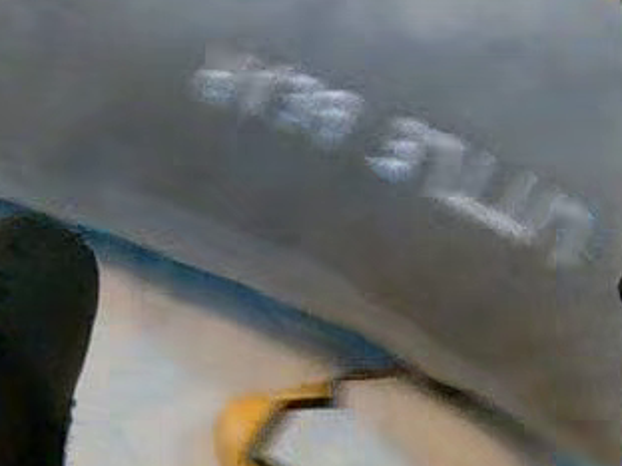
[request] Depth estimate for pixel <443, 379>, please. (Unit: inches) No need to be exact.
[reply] ~12 inches
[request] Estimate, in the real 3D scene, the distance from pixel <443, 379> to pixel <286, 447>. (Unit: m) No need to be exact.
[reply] ~0.06 metres
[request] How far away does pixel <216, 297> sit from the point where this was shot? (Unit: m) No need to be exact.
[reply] ~0.38 metres
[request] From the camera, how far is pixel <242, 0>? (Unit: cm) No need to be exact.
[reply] ~32 centimetres
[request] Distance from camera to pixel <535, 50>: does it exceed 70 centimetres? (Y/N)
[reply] N
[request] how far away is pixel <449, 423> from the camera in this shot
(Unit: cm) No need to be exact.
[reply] ~31 centimetres
